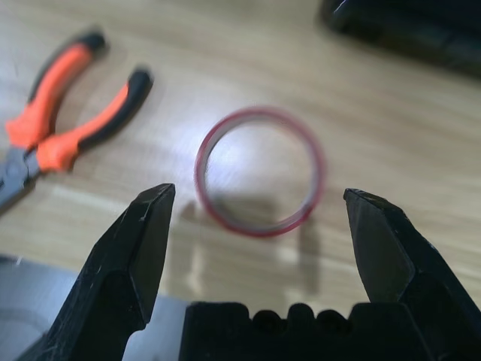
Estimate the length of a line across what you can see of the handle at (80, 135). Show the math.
Physical span ~ 9.3 cm
Endpoints: (40, 167), (152, 81)
Span in pixels = sqrt((152 - 40)**2 + (167 - 81)**2) = 141 px
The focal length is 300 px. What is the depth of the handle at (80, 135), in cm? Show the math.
Distance = focal length * physical span / span in pixels = 300 * 9.3 / 141 = 19.8 cm
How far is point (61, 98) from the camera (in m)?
0.203
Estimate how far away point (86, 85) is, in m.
0.205
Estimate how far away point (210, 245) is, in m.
0.206
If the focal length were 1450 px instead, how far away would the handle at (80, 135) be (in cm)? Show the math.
Distance = focal length * physical span / span in pixels = 1450 * 9.3 / 141 = 95.6 cm
